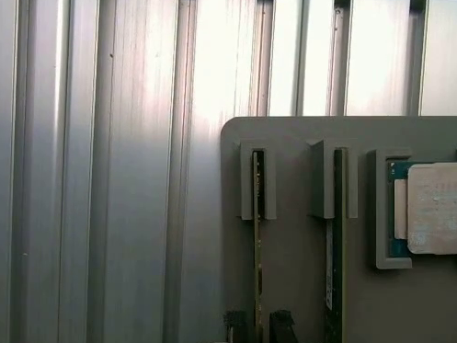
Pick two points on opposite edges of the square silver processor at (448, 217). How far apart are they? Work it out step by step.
Real span ≈ 4.3 cm
Endpoints: (448, 163), (448, 254)
Span in pixels = 254 − 163 = 91 px
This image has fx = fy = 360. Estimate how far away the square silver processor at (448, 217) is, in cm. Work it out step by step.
Depth = focal length × real span ÷ span in pixels = 360 × 4.3 ÷ 91 = 17.0 cm
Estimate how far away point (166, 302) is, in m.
0.19
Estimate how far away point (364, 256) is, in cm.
18.2
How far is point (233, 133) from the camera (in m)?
0.18
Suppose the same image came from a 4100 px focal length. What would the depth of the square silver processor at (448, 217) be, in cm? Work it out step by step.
Depth = focal length × real span ÷ span in pixels = 4100 × 4.3 ÷ 91 = 193.7 cm
